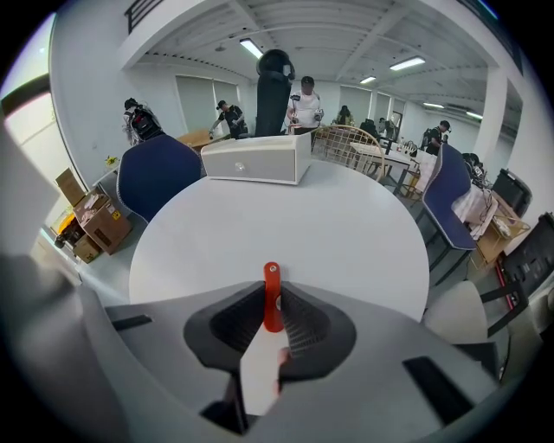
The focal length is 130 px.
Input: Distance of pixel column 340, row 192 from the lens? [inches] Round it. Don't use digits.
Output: Nine inches.
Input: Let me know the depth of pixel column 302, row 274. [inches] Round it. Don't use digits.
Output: Five inches.
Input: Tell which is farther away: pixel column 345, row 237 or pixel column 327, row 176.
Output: Pixel column 327, row 176.
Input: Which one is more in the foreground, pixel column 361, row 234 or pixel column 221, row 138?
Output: Pixel column 361, row 234.
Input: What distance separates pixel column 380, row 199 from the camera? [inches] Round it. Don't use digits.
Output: Eight inches.
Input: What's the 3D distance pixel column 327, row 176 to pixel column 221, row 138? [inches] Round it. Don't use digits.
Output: One hundred thirty-seven inches.
